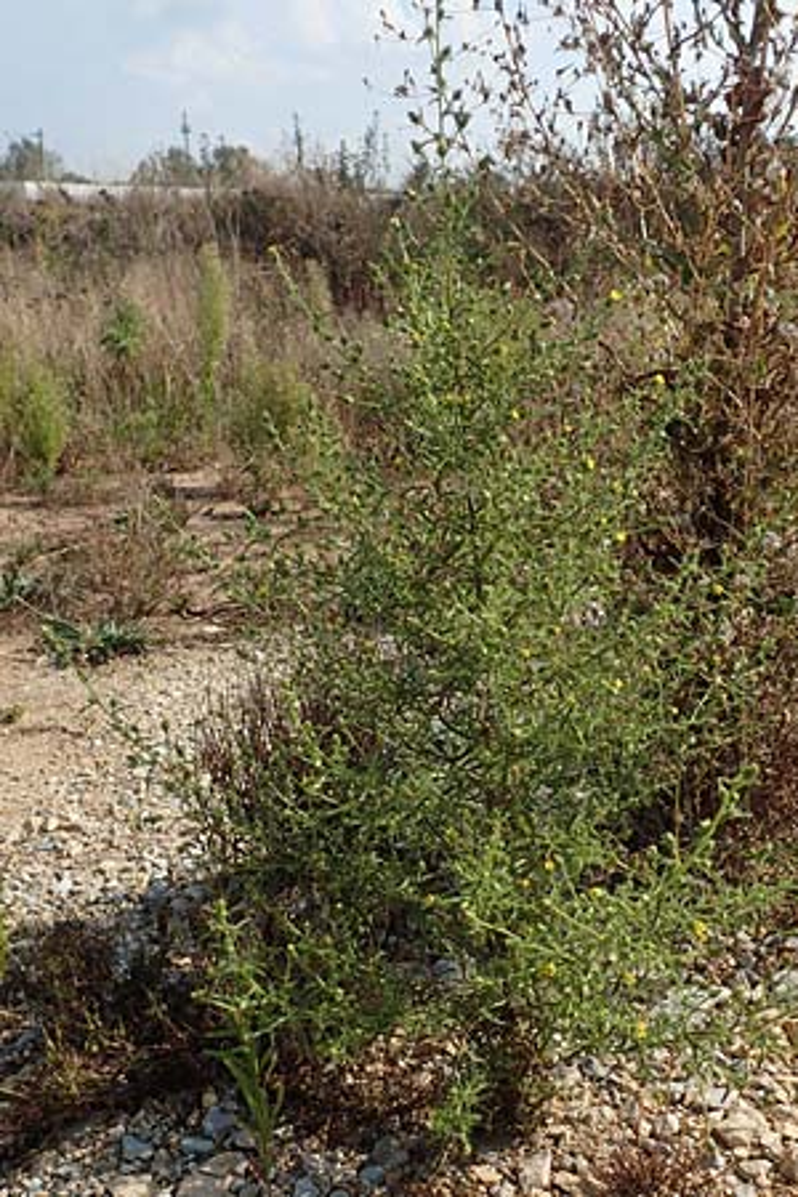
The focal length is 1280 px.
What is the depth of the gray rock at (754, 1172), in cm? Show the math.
Edges: (736, 1171), (772, 1171)
True size: about 6.3 cm
Size in pixels = 772 - 736 = 36 px
Distance = focal length * true size / size in pixels = 1280 * 6.3 / 36 = 224.0 cm
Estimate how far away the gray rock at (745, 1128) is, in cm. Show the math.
Edges: (711, 1133), (772, 1133)
True size: about 10.9 cm
Size in pixels = 772 - 711 = 61 px
Distance = focal length * true size / size in pixels = 1280 * 10.9 / 61 = 228.7 cm
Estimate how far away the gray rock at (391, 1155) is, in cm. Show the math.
Edges: (372, 1155), (409, 1155)
True size: about 6.6 cm
Size in pixels = 409 - 372 = 37 px
Distance = focal length * true size / size in pixels = 1280 * 6.6 / 37 = 228.3 cm
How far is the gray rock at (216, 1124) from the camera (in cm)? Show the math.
Edges: (226, 1109), (211, 1139)
True size: about 6.3 cm
Size in pixels = sqrt((226 - 211)^2 + (1139 - 1109)^2) = 34 px
Distance = focal length * true size / size in pixels = 1280 * 6.3 / 34 = 237.2 cm
